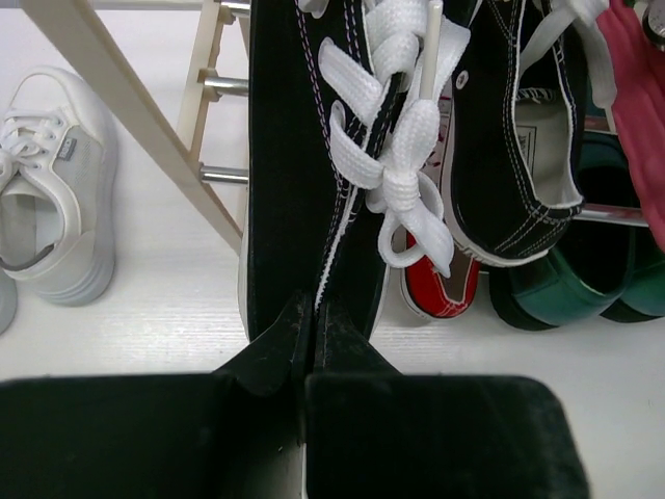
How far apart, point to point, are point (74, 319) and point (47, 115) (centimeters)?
Approximately 19.1 centimeters.

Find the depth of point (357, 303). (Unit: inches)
I'd estimate 5.7 inches.

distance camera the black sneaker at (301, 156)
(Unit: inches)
It's 5.5 inches away.

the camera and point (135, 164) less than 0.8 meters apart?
yes

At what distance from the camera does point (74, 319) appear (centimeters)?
It's 38.4 centimeters away.

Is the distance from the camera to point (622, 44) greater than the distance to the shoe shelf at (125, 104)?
yes

